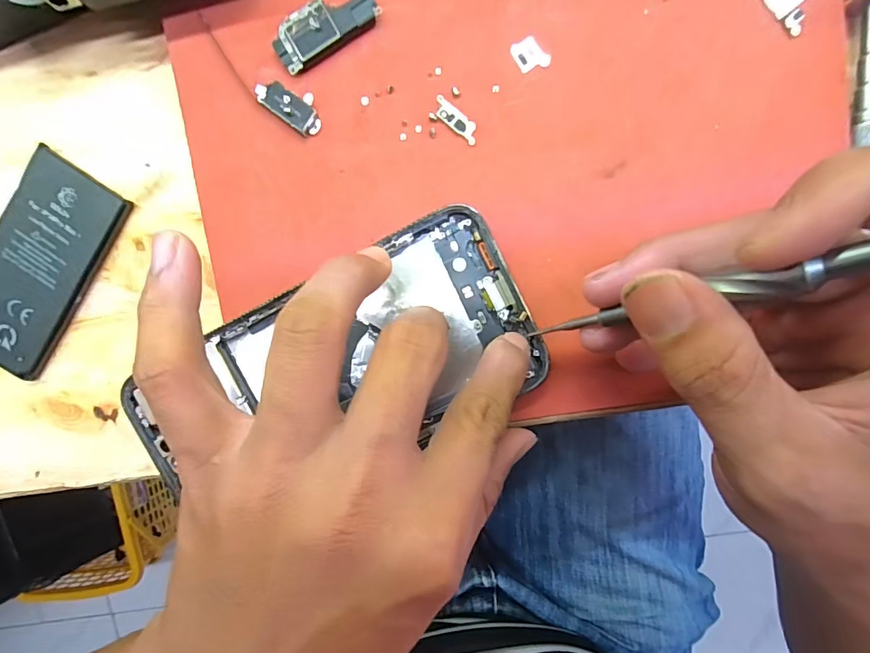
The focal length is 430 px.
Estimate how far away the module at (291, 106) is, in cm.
16.3
